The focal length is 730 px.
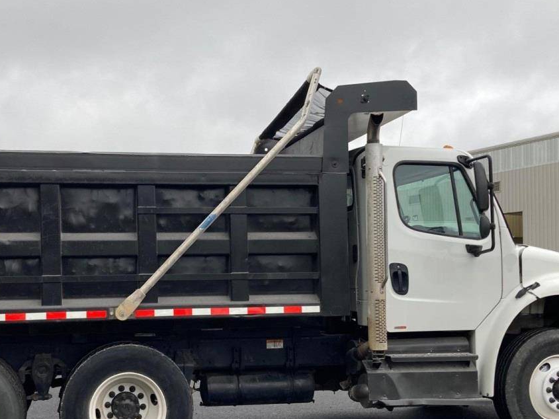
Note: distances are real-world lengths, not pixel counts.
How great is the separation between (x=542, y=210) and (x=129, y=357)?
3828 cm

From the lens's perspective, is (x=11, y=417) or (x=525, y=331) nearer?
(x=11, y=417)

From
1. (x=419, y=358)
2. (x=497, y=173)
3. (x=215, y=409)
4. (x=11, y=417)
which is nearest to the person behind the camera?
(x=11, y=417)

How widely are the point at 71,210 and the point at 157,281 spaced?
2.92 ft

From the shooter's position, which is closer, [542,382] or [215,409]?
[542,382]

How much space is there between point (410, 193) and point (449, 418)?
9.29 feet

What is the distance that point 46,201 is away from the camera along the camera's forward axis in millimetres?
5601

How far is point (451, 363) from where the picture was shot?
646 cm

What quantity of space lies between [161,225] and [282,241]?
1028 millimetres

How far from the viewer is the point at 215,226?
19.7 ft

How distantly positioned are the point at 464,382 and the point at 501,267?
3.58ft

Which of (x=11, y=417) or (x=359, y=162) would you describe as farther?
(x=359, y=162)

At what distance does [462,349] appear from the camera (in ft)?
21.6

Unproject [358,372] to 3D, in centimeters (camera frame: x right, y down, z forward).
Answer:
(70, 145, 647)

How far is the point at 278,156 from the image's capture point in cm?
615

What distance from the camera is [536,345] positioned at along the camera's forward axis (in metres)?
6.63

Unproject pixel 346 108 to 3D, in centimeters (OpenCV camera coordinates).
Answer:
(57, -86, 640)

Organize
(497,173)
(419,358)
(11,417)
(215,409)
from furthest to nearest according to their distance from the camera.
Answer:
(497,173) → (215,409) → (419,358) → (11,417)

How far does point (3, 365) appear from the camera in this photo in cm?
557

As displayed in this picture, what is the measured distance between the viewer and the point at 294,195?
246 inches

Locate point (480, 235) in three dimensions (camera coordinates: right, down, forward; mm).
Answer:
(1780, 241, 6679)

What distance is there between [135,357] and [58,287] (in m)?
0.83

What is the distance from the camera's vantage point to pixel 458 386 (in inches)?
251
